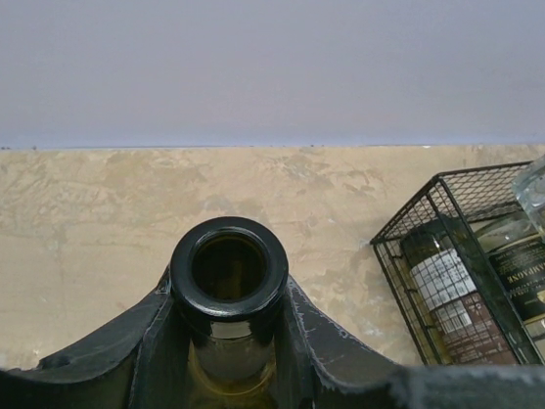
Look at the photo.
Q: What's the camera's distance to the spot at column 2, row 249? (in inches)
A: 15.8in
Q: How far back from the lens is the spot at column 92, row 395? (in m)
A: 0.049m
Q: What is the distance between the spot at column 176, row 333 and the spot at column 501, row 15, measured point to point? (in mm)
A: 479mm
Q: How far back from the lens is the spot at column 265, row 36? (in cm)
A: 40.6cm
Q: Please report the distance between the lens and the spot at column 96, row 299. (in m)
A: 0.398m
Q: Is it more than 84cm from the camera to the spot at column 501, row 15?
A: no
